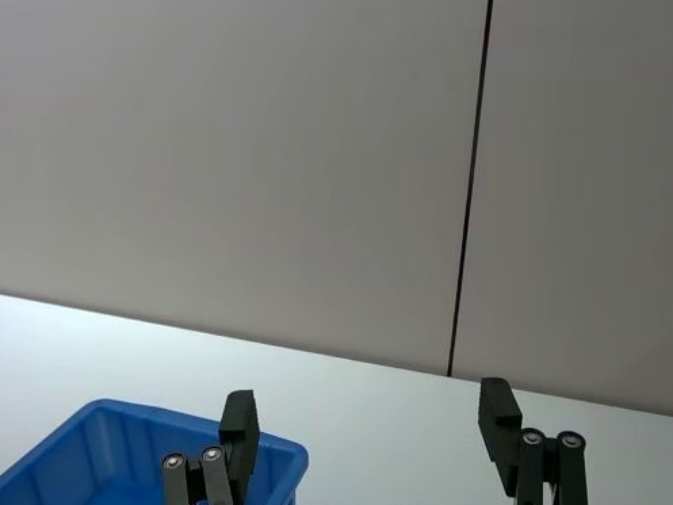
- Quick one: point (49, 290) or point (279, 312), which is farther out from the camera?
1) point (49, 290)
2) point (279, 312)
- 1
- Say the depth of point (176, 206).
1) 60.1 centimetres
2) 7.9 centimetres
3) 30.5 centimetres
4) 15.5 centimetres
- 1
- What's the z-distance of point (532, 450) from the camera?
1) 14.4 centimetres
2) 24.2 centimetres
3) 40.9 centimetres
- 1
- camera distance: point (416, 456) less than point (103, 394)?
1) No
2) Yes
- 2
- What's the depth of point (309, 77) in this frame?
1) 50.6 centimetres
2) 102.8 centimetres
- 1
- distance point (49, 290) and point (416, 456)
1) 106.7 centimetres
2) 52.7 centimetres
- 2
